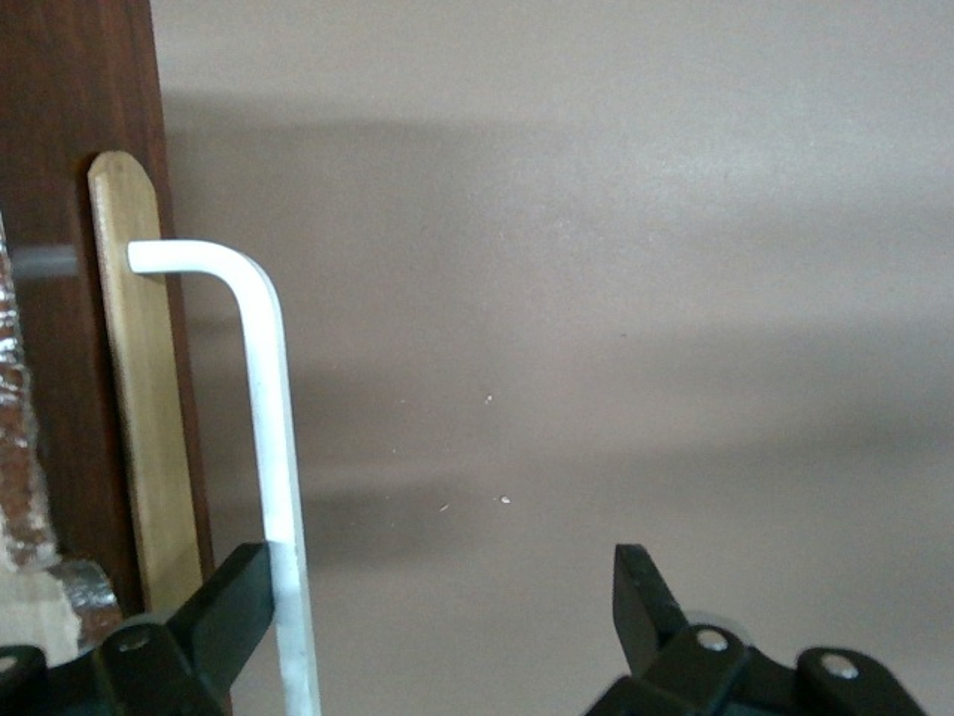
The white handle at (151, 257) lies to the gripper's left.
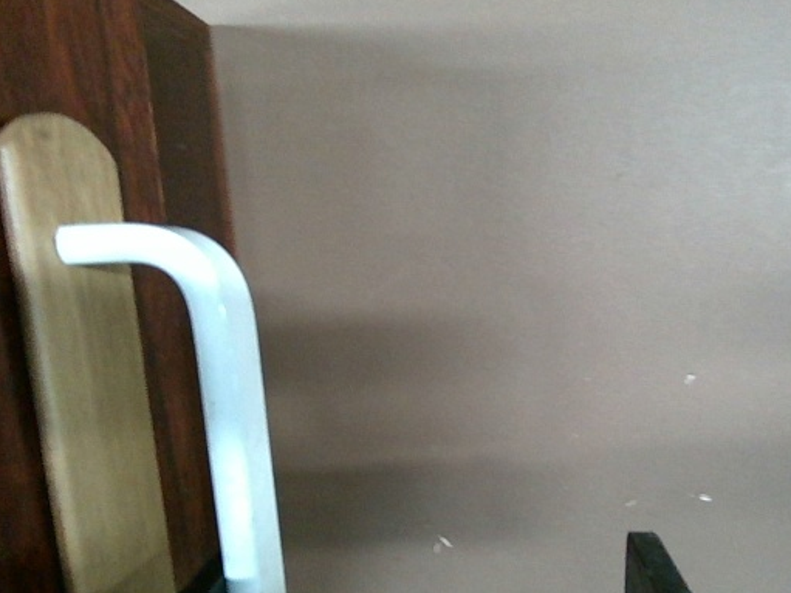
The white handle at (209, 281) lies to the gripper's left.
